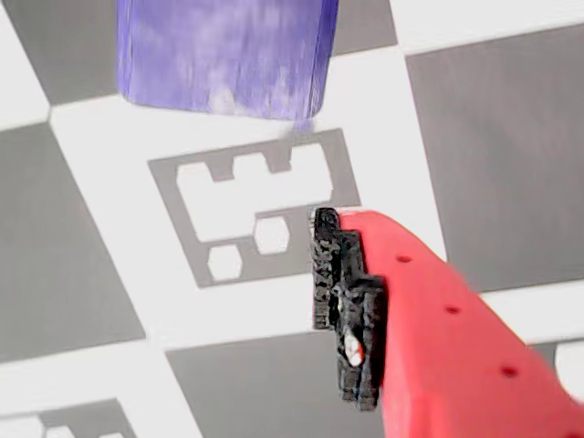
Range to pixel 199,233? ~8.4 cm.
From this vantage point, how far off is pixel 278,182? ~7.8 cm.
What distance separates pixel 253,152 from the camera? ~7.6 cm.
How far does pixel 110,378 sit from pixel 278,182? ~5.0 cm.
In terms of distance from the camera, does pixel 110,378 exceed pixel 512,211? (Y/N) Y.
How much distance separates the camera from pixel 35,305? ~9.3 cm.
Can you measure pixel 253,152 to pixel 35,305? ~4.6 cm.
